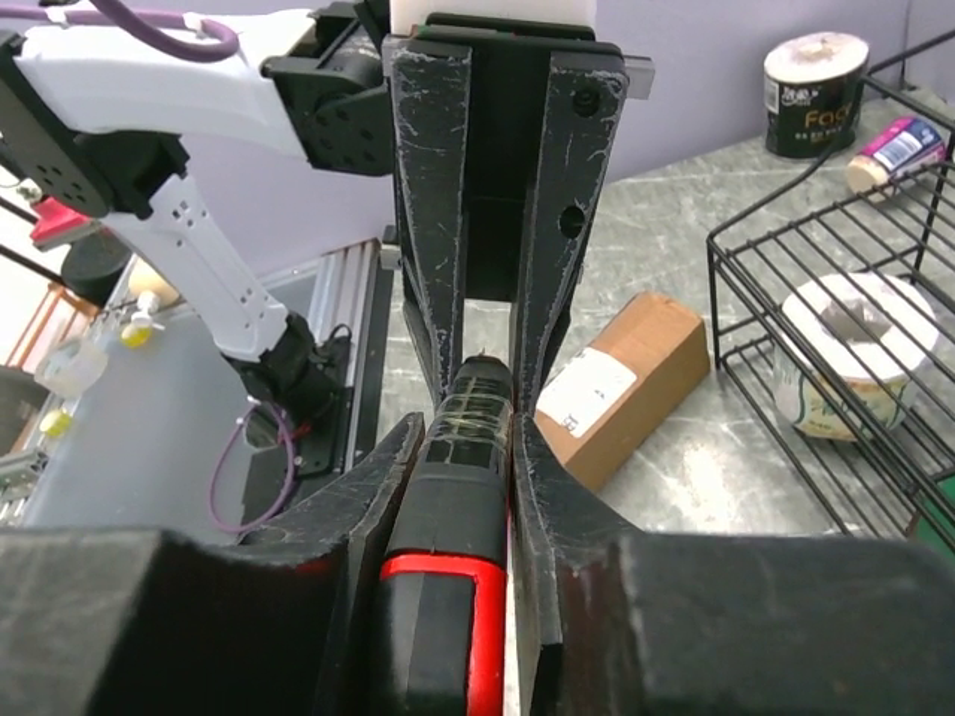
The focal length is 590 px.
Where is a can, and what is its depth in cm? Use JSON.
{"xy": [813, 70], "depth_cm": 61.9}
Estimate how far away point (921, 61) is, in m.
0.69
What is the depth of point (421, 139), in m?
0.16
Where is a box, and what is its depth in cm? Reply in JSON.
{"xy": [602, 406], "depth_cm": 49.1}
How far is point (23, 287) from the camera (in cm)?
199.6
